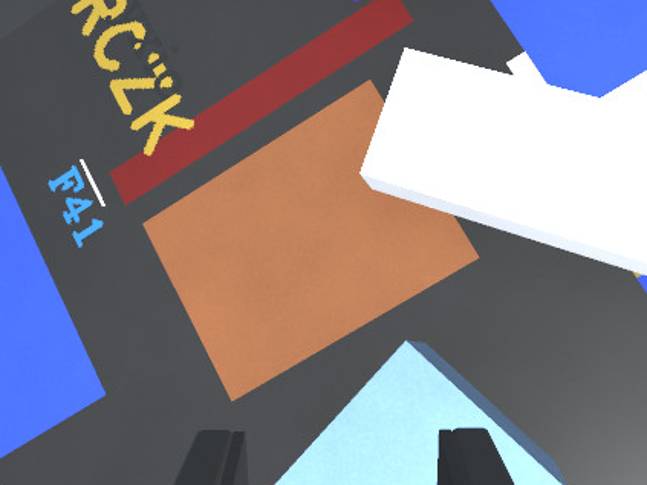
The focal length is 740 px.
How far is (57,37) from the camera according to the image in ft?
0.785

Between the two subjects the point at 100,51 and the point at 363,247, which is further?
the point at 100,51

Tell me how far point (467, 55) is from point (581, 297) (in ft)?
0.241

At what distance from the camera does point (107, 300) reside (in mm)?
222

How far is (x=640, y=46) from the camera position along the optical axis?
0.197 meters

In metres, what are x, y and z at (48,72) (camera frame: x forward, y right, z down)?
(0.238, -0.088, -0.054)

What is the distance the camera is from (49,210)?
0.231 metres

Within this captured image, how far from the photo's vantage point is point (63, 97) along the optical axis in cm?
23.6

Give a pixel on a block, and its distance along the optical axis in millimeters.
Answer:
(393, 481), 152 millimeters

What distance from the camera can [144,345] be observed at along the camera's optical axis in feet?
0.712

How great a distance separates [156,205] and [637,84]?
13.9cm

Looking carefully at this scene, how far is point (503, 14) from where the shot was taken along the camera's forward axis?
0.678 feet

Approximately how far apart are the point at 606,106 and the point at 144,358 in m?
0.143

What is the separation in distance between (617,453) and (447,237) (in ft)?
0.228

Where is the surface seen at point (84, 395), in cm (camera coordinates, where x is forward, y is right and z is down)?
(21.9, -7.1, 4.6)

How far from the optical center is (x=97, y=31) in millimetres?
236
